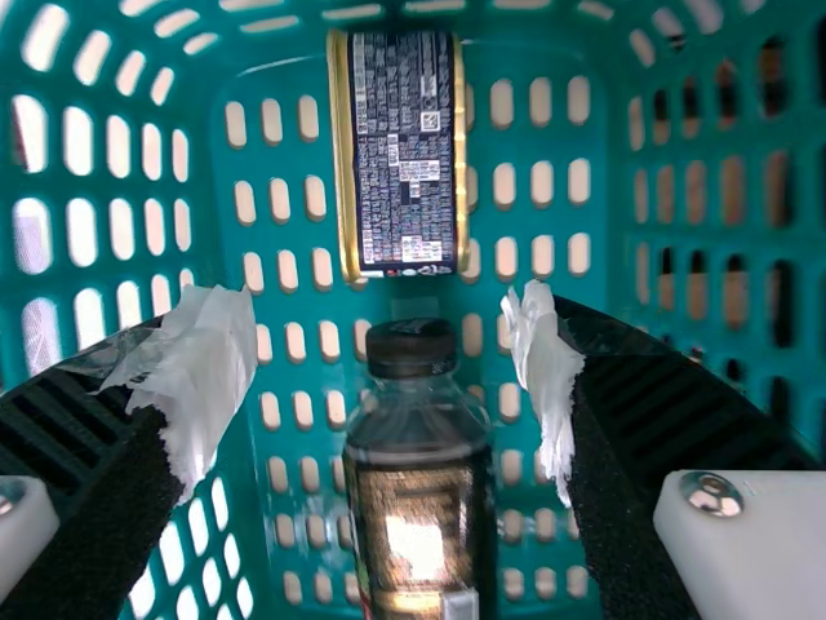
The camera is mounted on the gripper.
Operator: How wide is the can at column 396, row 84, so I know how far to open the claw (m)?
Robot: 0.050 m.
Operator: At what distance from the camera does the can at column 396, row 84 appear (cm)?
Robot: 18.8 cm.
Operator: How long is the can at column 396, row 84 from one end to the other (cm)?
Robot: 9.0 cm.
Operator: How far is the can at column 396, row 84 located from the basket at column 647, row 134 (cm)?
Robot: 10.5 cm.
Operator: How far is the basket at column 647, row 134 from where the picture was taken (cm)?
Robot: 20.7 cm.
